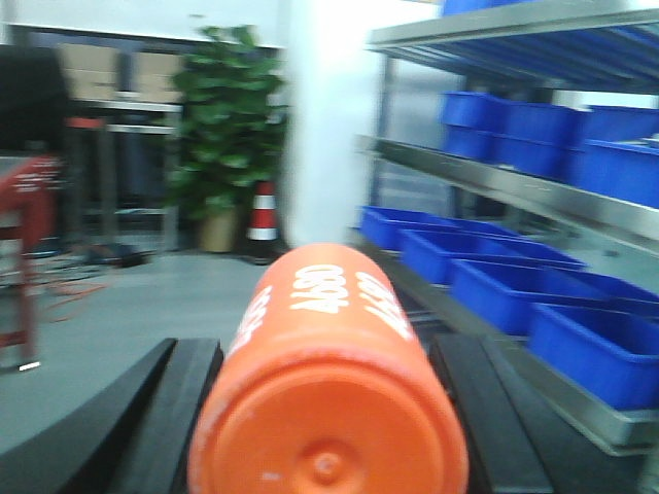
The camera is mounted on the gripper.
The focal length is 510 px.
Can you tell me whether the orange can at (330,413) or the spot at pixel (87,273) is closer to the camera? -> orange can at (330,413)
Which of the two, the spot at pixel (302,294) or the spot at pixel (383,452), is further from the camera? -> spot at pixel (302,294)
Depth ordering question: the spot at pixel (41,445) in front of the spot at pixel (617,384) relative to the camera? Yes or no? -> Yes
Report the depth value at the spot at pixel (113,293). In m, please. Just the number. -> 3.18
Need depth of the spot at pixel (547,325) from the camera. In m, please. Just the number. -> 1.40
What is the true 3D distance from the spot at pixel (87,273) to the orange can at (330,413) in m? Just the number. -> 3.74
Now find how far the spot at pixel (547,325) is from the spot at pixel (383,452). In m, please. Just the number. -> 1.48
